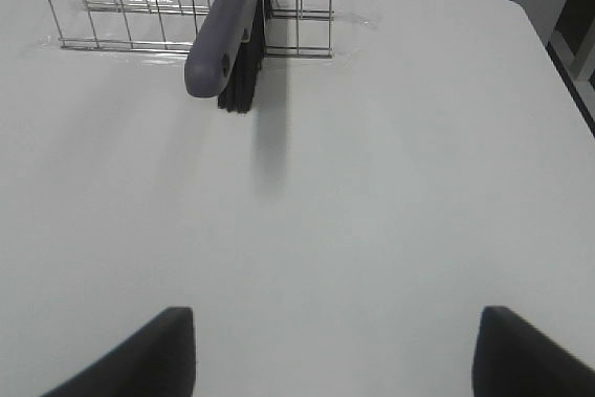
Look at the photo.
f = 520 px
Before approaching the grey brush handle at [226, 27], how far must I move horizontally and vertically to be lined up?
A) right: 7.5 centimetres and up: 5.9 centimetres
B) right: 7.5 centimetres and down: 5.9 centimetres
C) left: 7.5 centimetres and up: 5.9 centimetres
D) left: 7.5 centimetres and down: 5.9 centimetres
C) left: 7.5 centimetres and up: 5.9 centimetres
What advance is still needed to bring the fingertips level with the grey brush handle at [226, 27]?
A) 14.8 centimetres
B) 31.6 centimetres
B) 31.6 centimetres
